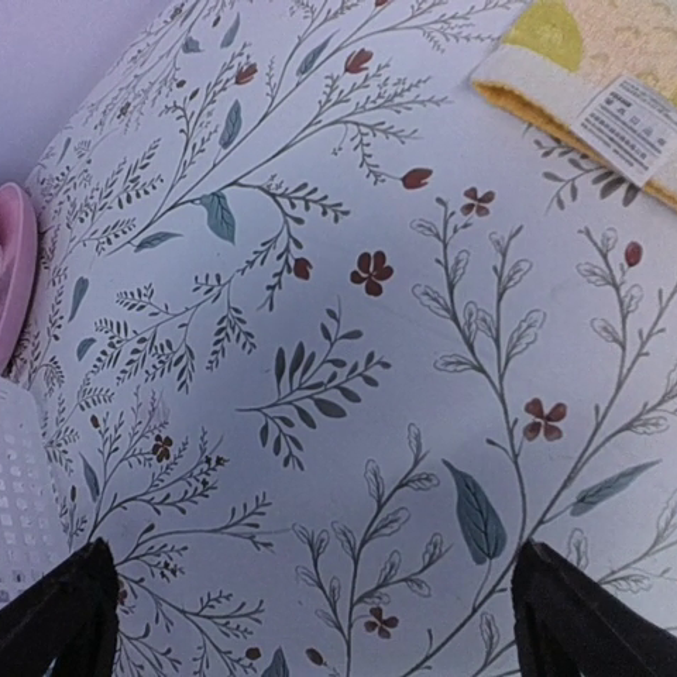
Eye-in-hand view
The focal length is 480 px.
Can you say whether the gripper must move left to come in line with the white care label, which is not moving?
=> No
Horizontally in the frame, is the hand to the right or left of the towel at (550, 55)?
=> Left
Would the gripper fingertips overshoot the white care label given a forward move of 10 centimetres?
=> Yes
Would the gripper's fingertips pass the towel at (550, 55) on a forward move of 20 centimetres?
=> Yes
